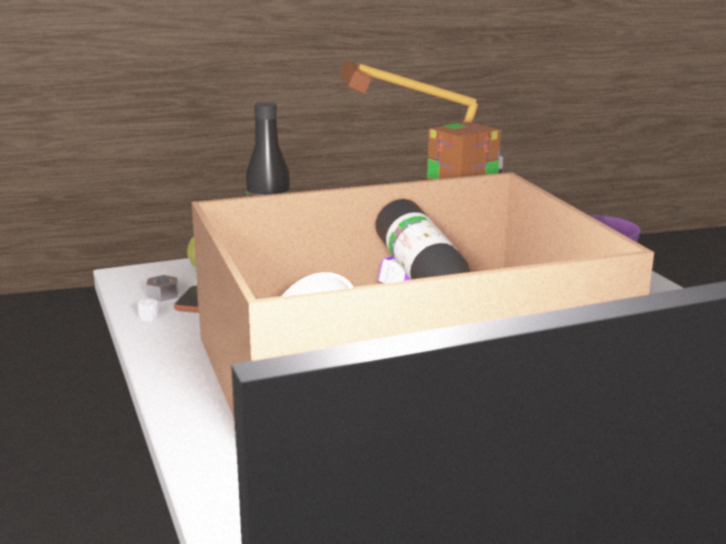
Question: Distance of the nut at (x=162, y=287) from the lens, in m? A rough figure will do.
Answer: Around 1.23 m.

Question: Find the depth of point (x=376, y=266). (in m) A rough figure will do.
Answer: Around 1.17 m.

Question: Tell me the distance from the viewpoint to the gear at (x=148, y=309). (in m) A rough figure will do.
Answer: Around 1.17 m.

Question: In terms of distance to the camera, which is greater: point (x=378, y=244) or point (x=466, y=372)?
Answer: Point (x=378, y=244).

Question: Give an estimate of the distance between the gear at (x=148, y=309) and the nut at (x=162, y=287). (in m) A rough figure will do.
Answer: Around 0.06 m.

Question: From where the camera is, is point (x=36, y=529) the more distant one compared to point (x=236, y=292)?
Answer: Yes.

